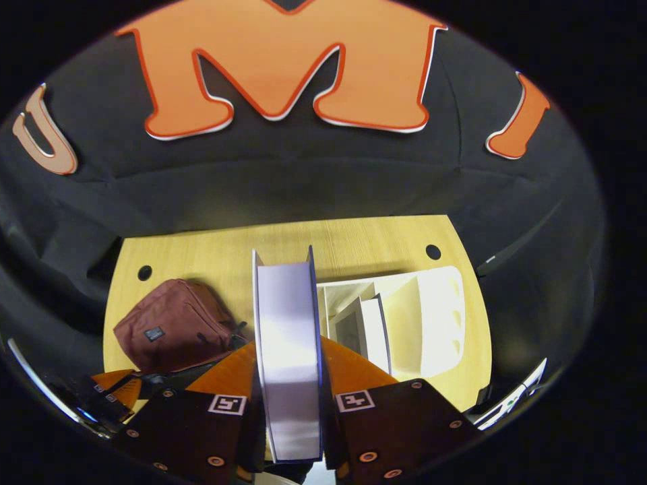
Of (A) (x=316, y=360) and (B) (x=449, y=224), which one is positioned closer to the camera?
(A) (x=316, y=360)

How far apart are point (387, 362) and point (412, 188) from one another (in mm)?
374

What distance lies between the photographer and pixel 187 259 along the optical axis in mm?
500

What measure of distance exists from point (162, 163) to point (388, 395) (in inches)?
14.89

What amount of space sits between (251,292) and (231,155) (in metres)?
0.353

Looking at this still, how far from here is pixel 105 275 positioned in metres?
0.444

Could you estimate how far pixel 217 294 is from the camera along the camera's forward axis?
1.513ft

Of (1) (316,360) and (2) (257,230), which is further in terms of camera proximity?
(2) (257,230)

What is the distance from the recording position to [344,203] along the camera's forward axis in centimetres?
46.3

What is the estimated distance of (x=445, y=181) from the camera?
1.338ft

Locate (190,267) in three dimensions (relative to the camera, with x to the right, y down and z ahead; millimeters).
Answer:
(-346, 73, 489)

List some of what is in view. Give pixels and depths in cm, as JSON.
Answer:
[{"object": "book", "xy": [286, 350], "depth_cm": 10.9}]

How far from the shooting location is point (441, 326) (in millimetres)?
330

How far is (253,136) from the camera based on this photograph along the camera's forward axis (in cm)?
23.8

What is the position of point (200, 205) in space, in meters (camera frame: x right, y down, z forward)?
(-0.244, -0.087, 0.381)

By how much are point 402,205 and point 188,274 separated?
58.1 centimetres

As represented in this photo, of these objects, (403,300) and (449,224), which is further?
(449,224)

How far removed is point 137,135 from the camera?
0.169 metres
